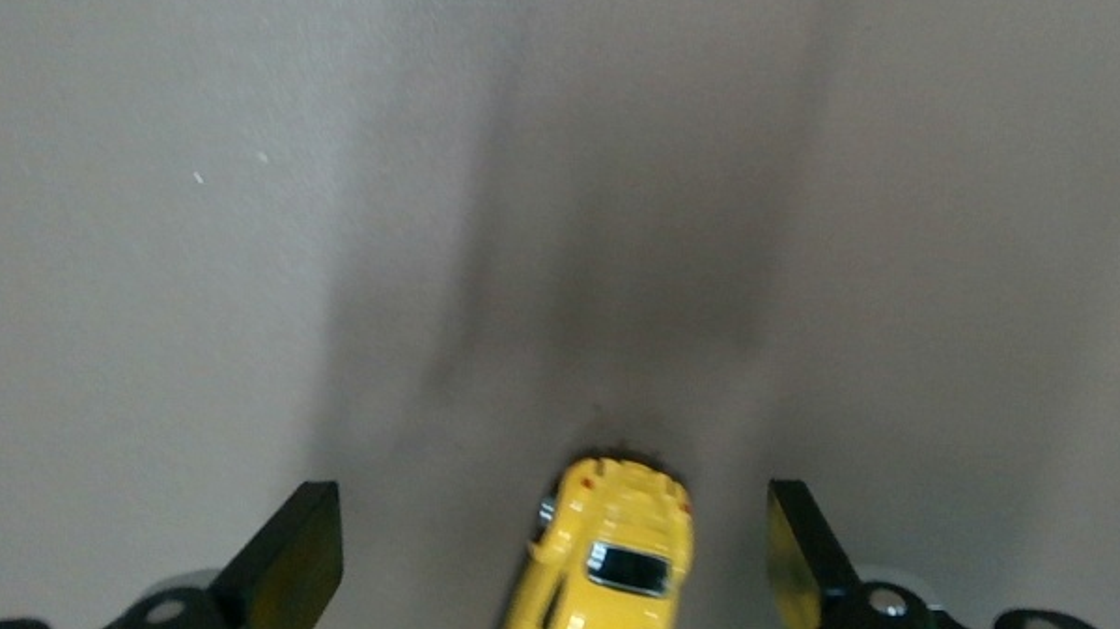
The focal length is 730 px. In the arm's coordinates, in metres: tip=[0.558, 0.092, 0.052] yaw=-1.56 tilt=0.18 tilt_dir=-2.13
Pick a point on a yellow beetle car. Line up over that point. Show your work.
Yellow beetle car: at (592, 596)
Going straight down, the gripper lands at: (538, 388)
Gap right in the picture ≈ 0.011 m
Gap up in the picture ≈ -0.050 m
Picture right, in the arm's axes = (cos(yaw), sin(yaw)) = (cos(-1.56), sin(-1.56)) = (0.011, -1.000)
Picture up, in the arm's axes = (-sin(yaw), cos(yaw)) = (1.000, 0.011)
Move = gap right * picture right + gap up * picture up = 0.011 * (0.011, -1.000) + (-0.050) * (1.000, 0.011) = (-0.050, -0.012) m
New position = tip + move = (0.558, 0.092) + (-0.050, -0.012) = (0.508, 0.080) m
Distance to move = sqrt((-0.050)^2 + (-0.012)^2) = 0.051 m
Lined up before moving (within 0.02 m)? 0.051 >= 0.02, so no
